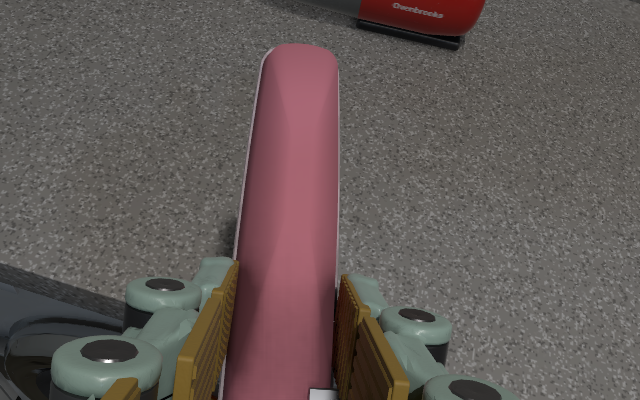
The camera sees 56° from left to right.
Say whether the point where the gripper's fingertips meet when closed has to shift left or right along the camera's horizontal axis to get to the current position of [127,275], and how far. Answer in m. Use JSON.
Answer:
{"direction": "left", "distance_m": 0.137}

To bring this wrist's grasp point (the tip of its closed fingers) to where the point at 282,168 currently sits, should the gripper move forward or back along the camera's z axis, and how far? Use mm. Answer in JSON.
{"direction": "forward", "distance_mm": 29}

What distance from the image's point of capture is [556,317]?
0.50m

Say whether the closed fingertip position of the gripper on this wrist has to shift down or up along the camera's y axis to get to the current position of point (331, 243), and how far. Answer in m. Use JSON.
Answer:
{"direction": "up", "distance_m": 0.027}

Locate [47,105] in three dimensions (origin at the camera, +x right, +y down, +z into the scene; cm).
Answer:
(-24.9, -8.6, 54.7)

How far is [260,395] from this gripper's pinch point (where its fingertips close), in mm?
21

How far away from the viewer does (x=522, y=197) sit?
573 mm

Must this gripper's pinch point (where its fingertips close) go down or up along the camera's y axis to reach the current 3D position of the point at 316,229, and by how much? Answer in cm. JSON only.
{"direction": "up", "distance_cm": 3.2}

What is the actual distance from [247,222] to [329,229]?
0.03 metres

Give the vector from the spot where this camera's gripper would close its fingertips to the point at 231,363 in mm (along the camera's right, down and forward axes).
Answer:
(-18, 12, 5)

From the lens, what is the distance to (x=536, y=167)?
1.967ft

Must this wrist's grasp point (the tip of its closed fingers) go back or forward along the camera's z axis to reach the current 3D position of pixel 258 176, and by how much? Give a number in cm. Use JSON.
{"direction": "forward", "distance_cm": 3.6}

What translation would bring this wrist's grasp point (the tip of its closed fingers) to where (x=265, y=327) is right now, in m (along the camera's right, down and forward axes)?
(-0.006, -0.001, 0.001)

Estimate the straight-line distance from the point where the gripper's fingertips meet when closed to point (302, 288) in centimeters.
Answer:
1.6

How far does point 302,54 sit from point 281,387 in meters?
0.15

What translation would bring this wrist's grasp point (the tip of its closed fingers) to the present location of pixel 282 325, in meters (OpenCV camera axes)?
(-0.001, -0.002, 0.002)

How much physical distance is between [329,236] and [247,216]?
0.03 m

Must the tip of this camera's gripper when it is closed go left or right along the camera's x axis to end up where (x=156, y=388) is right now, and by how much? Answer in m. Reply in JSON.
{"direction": "left", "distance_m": 0.021}

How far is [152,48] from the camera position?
61.1 cm

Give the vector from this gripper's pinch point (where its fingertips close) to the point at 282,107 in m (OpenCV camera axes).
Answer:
(-0.004, -0.081, 0.049)
